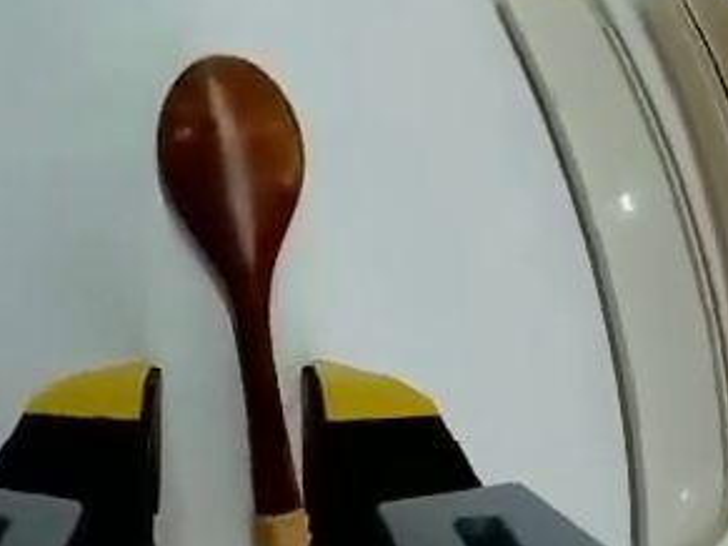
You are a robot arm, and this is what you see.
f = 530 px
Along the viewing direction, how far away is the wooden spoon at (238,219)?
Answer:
approx. 133 millimetres
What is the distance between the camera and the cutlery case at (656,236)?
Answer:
approx. 175 millimetres
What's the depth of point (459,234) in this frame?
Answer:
approx. 157 millimetres
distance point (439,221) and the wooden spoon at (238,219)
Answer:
approx. 59 millimetres
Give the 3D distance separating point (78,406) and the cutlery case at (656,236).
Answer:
approx. 185 millimetres
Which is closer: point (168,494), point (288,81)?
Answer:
point (168,494)
